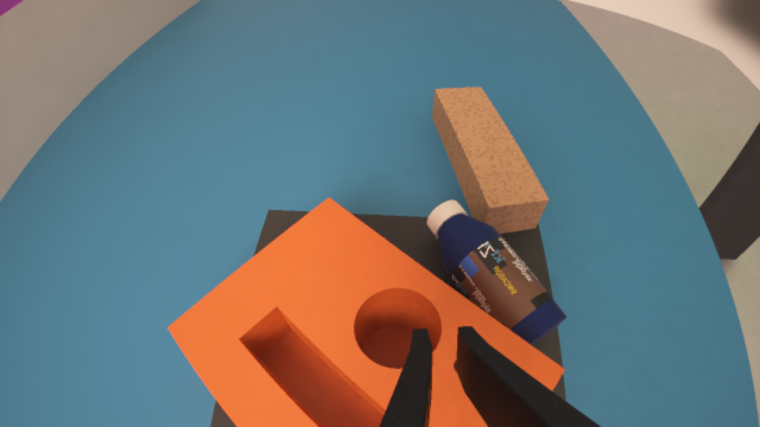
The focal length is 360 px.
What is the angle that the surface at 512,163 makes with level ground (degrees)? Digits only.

0

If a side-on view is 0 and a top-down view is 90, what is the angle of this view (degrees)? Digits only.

51

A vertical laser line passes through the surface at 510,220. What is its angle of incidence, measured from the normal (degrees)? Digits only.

90

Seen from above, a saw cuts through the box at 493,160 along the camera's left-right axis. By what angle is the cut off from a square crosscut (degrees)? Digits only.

7

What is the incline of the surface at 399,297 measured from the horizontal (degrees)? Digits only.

90

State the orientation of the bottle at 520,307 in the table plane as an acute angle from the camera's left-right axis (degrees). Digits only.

62

